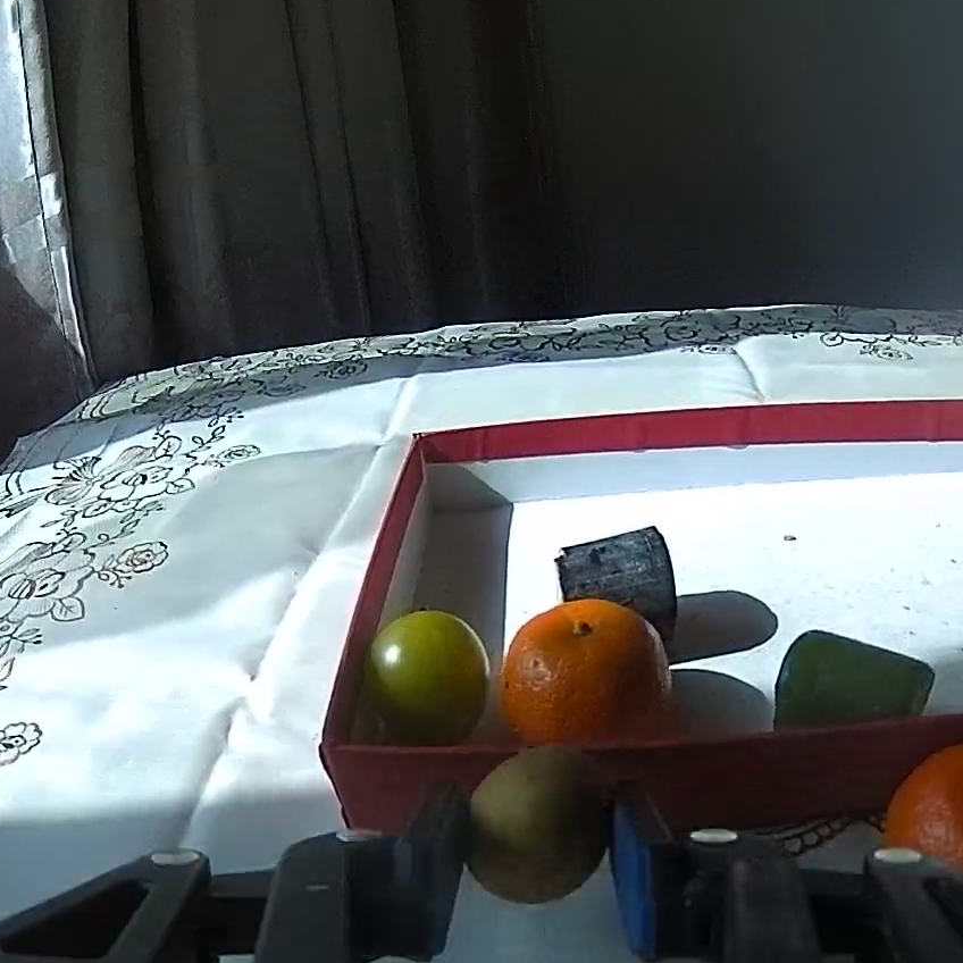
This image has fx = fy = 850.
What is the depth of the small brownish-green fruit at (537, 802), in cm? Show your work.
Physical span ≈ 2.5 cm
Edge pixels: (537, 748), (537, 903)
Apparent span = 903 - 748 = 155 px
Depth = focal length * physical span / apparent span = 850 * 2.5 / 155 = 13.7 cm
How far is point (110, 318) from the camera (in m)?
0.626
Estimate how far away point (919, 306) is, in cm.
116.4
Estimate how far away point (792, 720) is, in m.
0.195
